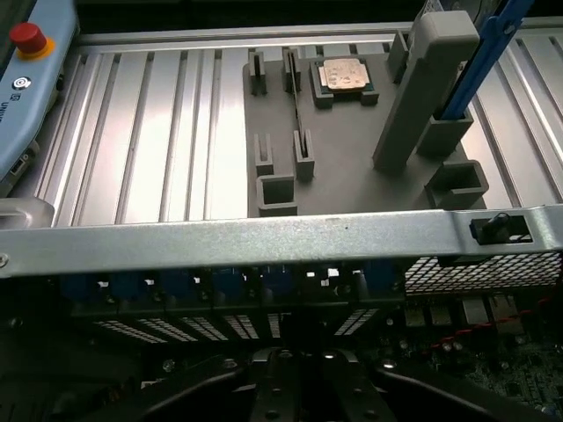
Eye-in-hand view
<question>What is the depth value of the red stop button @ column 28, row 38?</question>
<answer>Roughly 31.5 centimetres</answer>
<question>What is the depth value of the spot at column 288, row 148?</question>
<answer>Roughly 33.9 centimetres</answer>
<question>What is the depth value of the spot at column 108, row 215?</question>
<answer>Roughly 31.0 centimetres</answer>
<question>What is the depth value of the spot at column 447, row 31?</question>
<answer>Roughly 20.8 centimetres</answer>
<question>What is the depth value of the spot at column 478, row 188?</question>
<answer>Roughly 27.3 centimetres</answer>
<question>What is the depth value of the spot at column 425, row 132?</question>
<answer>Roughly 31.2 centimetres</answer>
